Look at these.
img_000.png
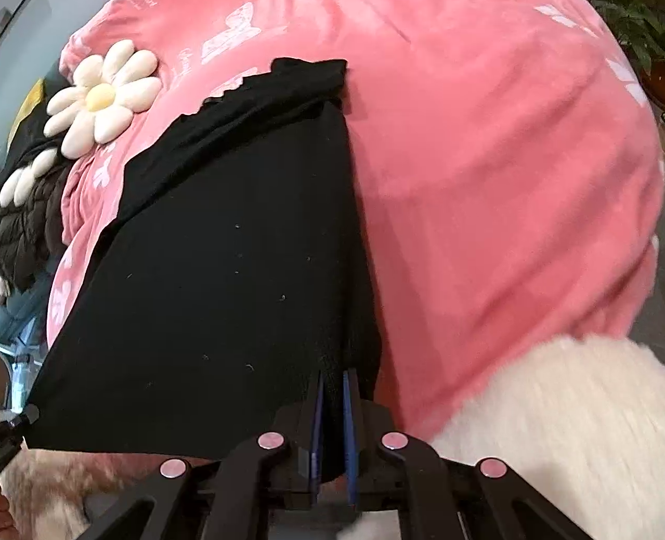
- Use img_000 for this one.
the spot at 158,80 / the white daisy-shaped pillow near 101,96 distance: 24.4 cm
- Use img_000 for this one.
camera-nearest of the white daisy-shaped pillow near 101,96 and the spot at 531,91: The spot at 531,91
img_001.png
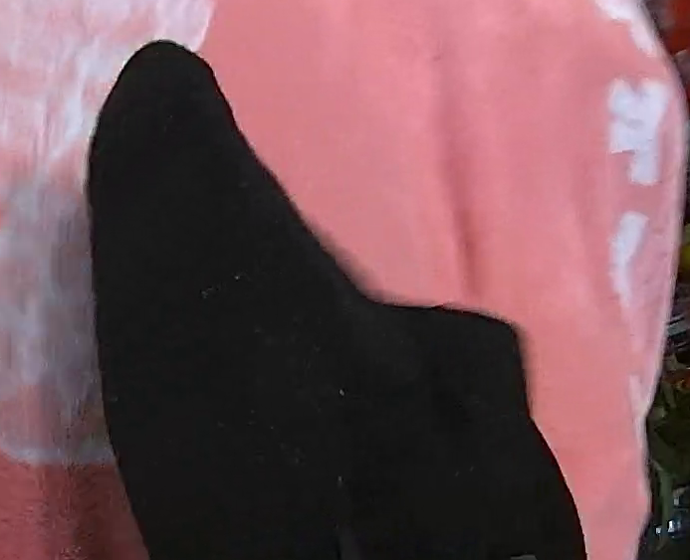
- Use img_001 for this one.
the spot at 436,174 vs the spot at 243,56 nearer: The spot at 243,56
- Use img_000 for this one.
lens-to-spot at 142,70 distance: 85.7 cm
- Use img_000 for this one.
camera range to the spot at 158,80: 88.5 cm
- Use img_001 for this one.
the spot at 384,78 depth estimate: 50.0 cm
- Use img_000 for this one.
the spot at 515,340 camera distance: 19.3 cm
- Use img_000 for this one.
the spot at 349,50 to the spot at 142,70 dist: 92.3 cm
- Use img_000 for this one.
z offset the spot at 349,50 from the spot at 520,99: 18.5 cm
